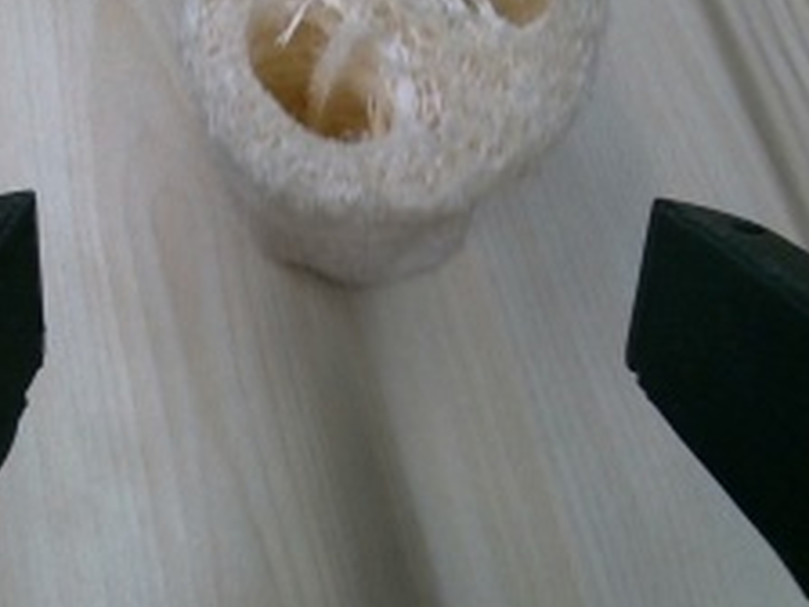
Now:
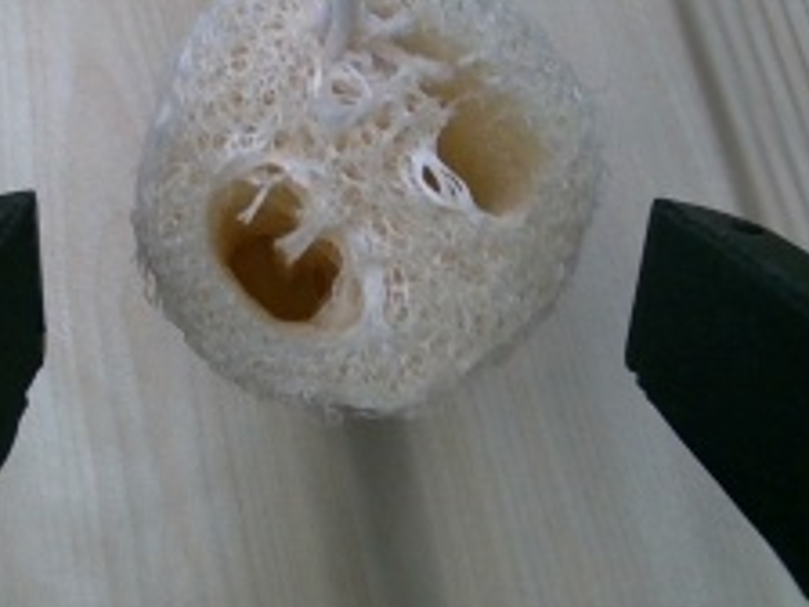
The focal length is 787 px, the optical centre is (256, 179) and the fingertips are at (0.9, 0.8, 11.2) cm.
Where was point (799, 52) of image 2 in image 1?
out of view
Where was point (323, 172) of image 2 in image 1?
out of view
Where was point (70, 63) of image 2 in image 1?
[93, 0]
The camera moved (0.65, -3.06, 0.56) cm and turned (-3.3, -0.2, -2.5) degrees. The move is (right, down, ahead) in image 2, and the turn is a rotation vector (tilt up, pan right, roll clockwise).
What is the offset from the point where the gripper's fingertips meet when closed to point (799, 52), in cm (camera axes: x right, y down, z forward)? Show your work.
In image 1: out of view, so can't triangulate
Depth by eye ≈ 17.6 cm
Right of the camera ≈ 12.3 cm
Down from the camera ≈ -2.9 cm
From the fingertips = (right, down, depth) - fingertips = (12.3, -2.9, 17.6) - (0.9, 0.8, 11.2) = (11.4, -3.7, 6.4) cm
Between the fingers? no
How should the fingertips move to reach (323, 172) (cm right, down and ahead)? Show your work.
In image 1: out of view, so can't triangulate
Depth by eye ≈ 10.0 cm
Right of the camera = (x - centre x) × depth / focal length = (323 - 256) × 10.0 / 787 = 0.9 cm
Down from the camera = (y - centre y) × depth / focal length = (172 - 179) × 10.0 / 787 = -0.1 cm
From the fingertips = (right, down, depth) - fingertips = (0.9, -0.1, 10.0) - (0.9, 0.8, 11.2) = (0.0, -0.9, -1.2) cm
Between the fingers? maybe
